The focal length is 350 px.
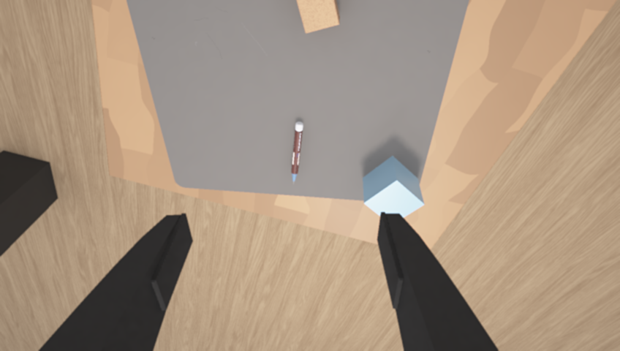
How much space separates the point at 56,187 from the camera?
1.622 meters

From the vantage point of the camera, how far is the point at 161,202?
1620 mm

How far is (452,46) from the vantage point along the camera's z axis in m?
0.371

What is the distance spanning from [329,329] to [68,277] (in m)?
1.562

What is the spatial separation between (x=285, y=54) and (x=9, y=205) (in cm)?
150.2

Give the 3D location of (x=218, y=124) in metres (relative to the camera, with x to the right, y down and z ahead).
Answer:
(-0.117, -0.065, 0.454)

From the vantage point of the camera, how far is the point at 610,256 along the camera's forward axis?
1.582 m

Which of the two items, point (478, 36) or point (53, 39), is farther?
point (53, 39)

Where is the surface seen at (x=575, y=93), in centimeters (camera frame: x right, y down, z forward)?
(86.4, -26.6, 115.6)

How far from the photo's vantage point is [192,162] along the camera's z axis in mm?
495

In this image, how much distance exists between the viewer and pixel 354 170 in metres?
0.479

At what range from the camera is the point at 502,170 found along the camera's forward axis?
4.457 ft

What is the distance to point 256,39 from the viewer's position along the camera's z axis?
0.385 m

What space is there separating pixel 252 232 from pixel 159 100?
130.3 cm

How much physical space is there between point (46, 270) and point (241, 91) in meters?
2.247

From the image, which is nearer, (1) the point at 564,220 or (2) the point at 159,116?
(2) the point at 159,116

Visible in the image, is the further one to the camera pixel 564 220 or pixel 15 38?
pixel 564 220
